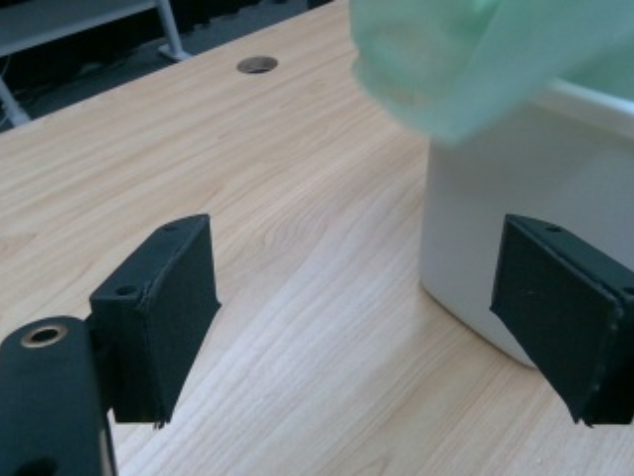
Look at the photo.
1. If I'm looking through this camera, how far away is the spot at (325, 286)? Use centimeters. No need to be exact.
28 centimeters from the camera.
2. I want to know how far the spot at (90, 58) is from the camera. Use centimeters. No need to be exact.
It's roughly 203 centimeters from the lens.
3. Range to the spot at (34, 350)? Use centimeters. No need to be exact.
Maybe 6 centimeters.
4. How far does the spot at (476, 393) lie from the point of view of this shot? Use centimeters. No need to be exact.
Roughly 22 centimeters.
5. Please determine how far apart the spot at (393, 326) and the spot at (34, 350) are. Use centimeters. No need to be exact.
They're about 21 centimeters apart.
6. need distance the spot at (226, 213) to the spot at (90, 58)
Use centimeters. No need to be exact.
My estimate is 214 centimeters.
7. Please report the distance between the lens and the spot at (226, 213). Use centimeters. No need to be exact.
33 centimeters from the camera.
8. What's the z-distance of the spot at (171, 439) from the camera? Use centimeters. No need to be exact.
Maybe 22 centimeters.
